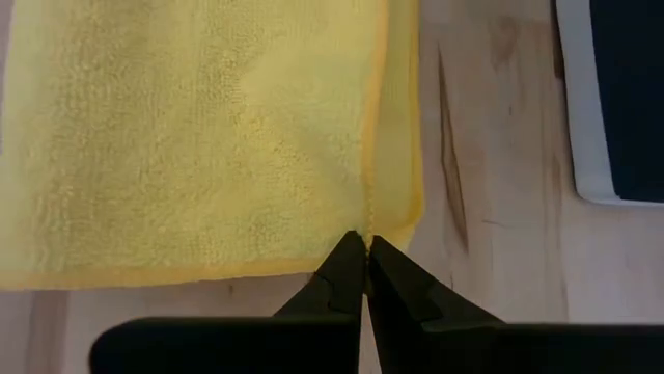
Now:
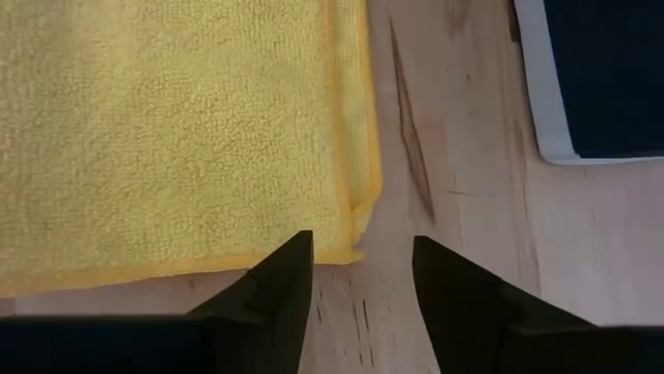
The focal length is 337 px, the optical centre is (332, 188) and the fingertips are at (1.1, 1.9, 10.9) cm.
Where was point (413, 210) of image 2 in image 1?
[448, 237]
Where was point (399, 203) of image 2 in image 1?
[436, 229]
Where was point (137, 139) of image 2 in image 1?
[196, 145]
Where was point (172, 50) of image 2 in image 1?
[234, 68]
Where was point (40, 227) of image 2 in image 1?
[104, 224]
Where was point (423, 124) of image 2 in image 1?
[463, 152]
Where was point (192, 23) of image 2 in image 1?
[253, 41]
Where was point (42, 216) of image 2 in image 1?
[107, 214]
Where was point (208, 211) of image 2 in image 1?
[257, 213]
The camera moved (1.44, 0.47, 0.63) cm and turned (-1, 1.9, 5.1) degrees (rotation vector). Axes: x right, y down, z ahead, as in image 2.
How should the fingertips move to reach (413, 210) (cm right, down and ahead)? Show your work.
In image 1: (448, 237)
Lens distortion: small
With the camera's turn undone = (448, 237) rotated by (1, -1.9, -5.1) degrees = (439, 221)
Disparity in x = 439 - 413 = 26 px
Pixels from centre = 439 - 332 = 107 px
Depth = (focal length · move right - pixels from centre · move ahead) / disparity = (337 · 1.44 - 107 · 0.63) / 26 = (485.28 - 67.41) / 26 = 417.87 / 26 = 16.1 cm
Right of the camera = (x - centre x) · depth / focal length = (413 - 332) · 16.1 / 337 = 3.9 cm
Down from the camera = (y - centre y) · depth / focal length = (210 - 188) · 16.1 / 337 = 1.1 cm
Offset = (right, down, depth) - fingertips = (3.9, 1.1, 16.1) - (1.1, 1.9, 10.9) = (2.8, -0.8, 5.2) cm
Between the fingers? no
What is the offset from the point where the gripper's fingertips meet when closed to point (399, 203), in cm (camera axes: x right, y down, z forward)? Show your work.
In image 1: (436, 229)
Lens distortion: small
With the camera's turn undone = (436, 229) rotated by (1, -1.9, -5.1) degrees = (427, 214)
Disparity in x = 427 - 399 = 28 px
Pixels from centre = 427 - 332 = 95 px
Depth = (focal length · move right - pixels from centre · move ahead) / disparity = (337 · 1.44 - 95 · 0.63) / 28 = (485.28 - 59.85) / 28 = 425.43 / 28 = 15.2 cm
Right of the camera = (x - centre x) · depth / focal length = (399 - 332) · 15.2 / 337 = 3.0 cm
Down from the camera = (y - centre y) · depth / focal length = (203 - 188) · 15.2 / 337 = 0.7 cm
Offset = (right, down, depth) - fingertips = (3.0, 0.7, 15.2) - (1.1, 1.9, 10.9) = (1.9, -1.2, 4.3) cm
Between the fingers? no
